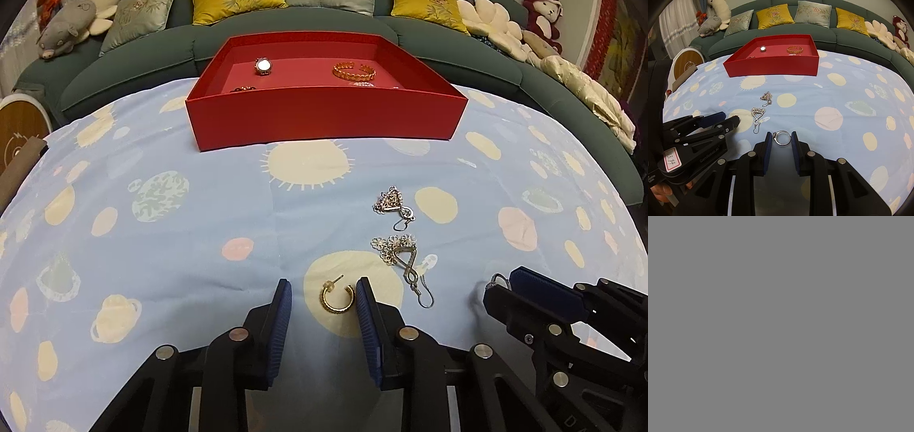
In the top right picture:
Between the cloth at (830, 93) and the surface at (810, 71), what's the distance?
approximately 6.9 centimeters
Estimate the camera's range to the cloth at (830, 93).
approximately 18.1 centimeters
Can you tell me whether the surface at (788, 67) or the surface at (854, 131) is closer to the camera?
the surface at (854, 131)
The surface at (773, 134) is how far from the camera?
approximately 14.4 centimeters
Say which is more distant from the camera: the surface at (753, 151) or the surface at (758, 81).
the surface at (758, 81)
Along the viewing direction, how far away is the surface at (831, 44)?
approximately 66.1 centimeters
Distance, the surface at (788, 67) to the surface at (753, 151)?
approximately 18.8 centimeters
Taking depth into account, what's the distance between the surface at (758, 81) and the surface at (854, 131)?
approximately 21.9 centimeters
